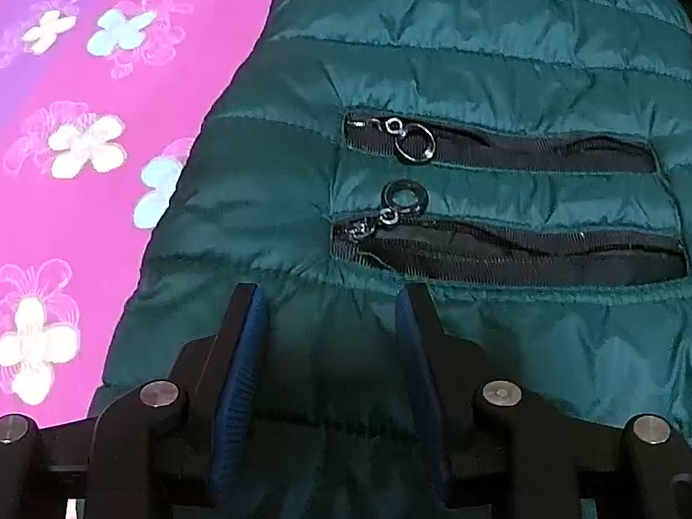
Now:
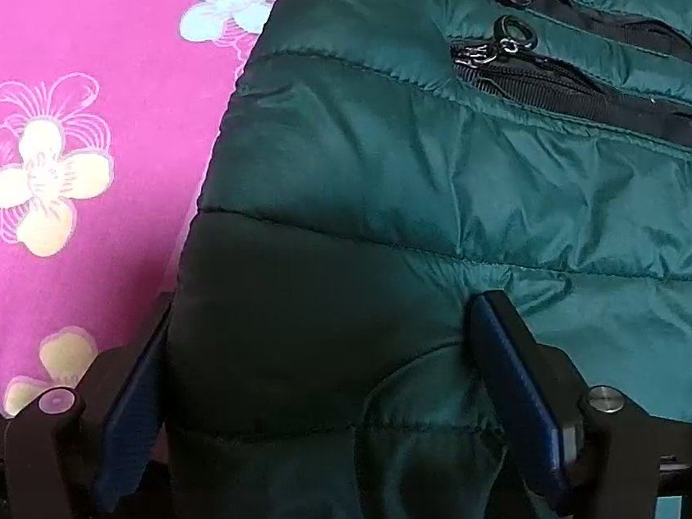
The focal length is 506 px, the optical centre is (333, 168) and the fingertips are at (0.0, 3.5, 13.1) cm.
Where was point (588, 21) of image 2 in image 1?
[512, 156]
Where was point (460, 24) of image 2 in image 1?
[347, 198]
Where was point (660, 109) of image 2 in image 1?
[585, 246]
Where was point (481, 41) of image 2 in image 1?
[366, 213]
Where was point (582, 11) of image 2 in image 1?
[505, 145]
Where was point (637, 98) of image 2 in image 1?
[560, 237]
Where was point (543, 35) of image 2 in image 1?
[443, 191]
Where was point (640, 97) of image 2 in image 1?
[566, 234]
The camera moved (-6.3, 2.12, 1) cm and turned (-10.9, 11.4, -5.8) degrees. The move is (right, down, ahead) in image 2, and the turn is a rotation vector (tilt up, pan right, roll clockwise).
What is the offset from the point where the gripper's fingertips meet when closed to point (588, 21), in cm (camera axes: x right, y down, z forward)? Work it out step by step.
Same point in image 1: (512, 156)
Lens distortion: too large to triangulate
Estimated depth ≈ 15.7 cm
Right of the camera ≈ 9.0 cm
Down from the camera ≈ -5.2 cm
From the fingertips = (right, down, depth) - fingertips = (9.0, -5.2, 15.7) - (0.0, 3.5, 13.1) = (9.0, -8.7, 2.6) cm
Between the fingers? no
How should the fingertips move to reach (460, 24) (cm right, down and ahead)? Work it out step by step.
Same point in image 1: (347, 198)
Lens distortion: small
Without the rotation = (347, 198) rotated by (10.9, -11.4, 5.8) degrees = (247, 97)
Parallax in x = 247 - 460 = -213 px
Pixels from centre = 247 - 333 = -86 px
Depth = (focal length · move right - pixels from centre · move ahead) / parallax = (506 · (-6.3) - (-86) · 1) / (-213) = (-3187.8 - (-86)) / (-213) = -3101.8 / (-213) = 14.6 cm
Right of the camera ≈ 3.9 cm
Down from the camera ≈ -4.4 cm
From the fingertips = (right, down, depth) - fingertips = (3.9, -4.4, 14.6) - (0.0, 3.5, 13.1) = (3.9, -7.9, 1.5) cm
Between the fingers? no
